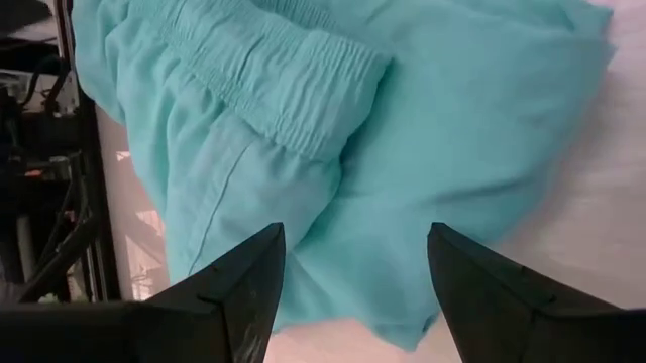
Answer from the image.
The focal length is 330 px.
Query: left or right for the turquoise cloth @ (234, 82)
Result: I'm going with left.
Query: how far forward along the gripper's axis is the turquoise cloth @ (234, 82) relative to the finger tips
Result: About 0.054 m.
